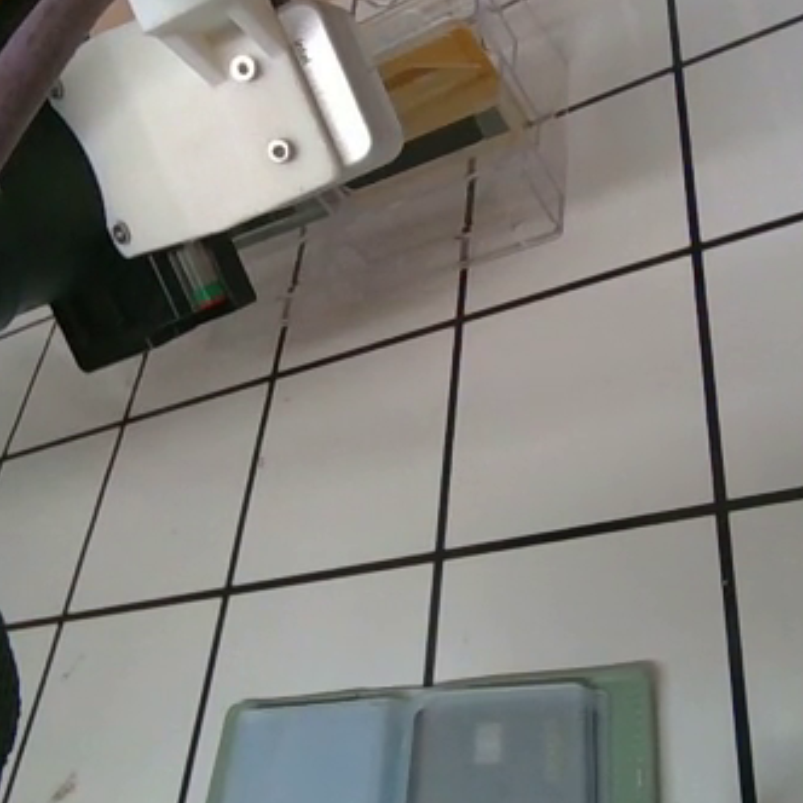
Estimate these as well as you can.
In the photo, the grey card at pixel [501, 784] is found to the right of the gripper.
The gripper-frame vertical offset from the gripper line to the grey card at pixel [501, 784] comes out to 17 cm down.
The grey card at pixel [501, 784] has a depth from the camera of 27 cm.
